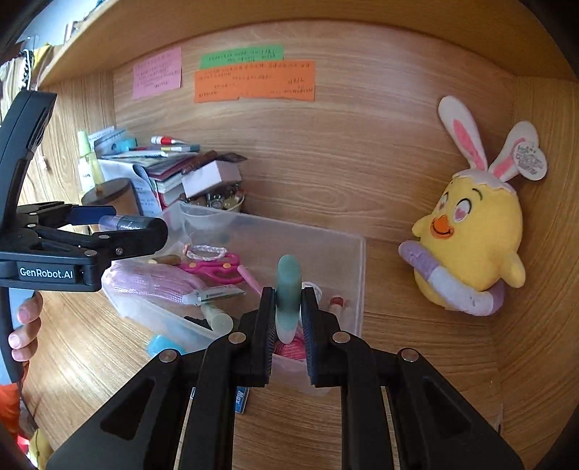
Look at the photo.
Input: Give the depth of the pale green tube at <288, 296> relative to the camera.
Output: about 11.1 cm
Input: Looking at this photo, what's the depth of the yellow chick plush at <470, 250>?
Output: about 17.1 cm
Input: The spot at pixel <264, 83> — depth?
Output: about 27.2 cm
